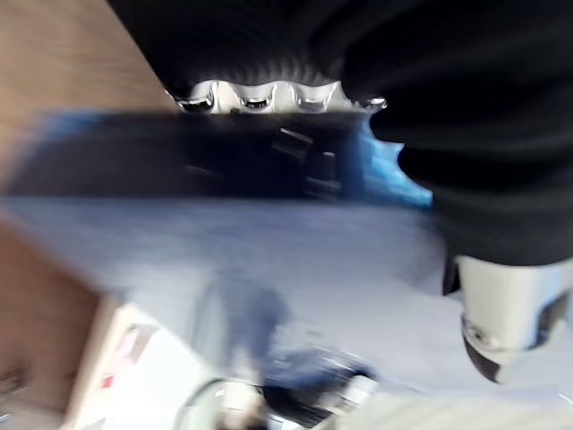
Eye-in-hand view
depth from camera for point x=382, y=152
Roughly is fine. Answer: Roughly 3 inches.
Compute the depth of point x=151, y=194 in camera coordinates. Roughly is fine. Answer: Roughly 4 inches.
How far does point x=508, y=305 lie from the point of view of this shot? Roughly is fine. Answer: Roughly 3 inches.
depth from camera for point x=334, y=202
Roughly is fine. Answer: Roughly 3 inches.
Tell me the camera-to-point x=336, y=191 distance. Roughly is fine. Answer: Roughly 3 inches.
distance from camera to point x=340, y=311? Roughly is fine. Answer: Roughly 5 inches.
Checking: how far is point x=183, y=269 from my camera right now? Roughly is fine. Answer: Roughly 5 inches.
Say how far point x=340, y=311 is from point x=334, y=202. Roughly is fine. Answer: Roughly 3 inches.
